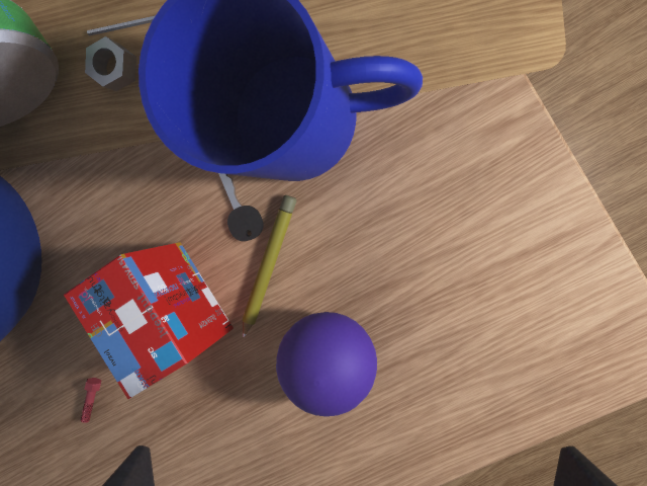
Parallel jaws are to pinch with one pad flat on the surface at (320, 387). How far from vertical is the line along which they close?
Roughly 8 deg.
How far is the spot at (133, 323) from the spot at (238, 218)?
Roughly 9 cm.
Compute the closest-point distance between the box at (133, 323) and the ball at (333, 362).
Roughly 4 cm.
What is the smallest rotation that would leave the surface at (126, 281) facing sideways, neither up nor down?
Roughly 89 deg.
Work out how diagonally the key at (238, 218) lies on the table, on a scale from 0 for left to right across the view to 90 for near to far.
Roughly 67 deg.
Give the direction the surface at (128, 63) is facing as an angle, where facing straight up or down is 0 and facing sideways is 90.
Roughly 90 deg.
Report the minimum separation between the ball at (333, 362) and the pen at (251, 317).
Roughly 3 cm.
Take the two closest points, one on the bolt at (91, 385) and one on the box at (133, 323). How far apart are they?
Roughly 6 cm.
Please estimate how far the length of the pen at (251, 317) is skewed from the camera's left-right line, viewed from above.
Roughly 70 deg.
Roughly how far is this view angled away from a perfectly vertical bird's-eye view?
Roughly 12 deg.
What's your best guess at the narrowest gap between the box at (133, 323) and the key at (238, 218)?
Roughly 3 cm.
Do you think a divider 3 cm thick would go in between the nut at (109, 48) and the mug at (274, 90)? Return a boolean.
True
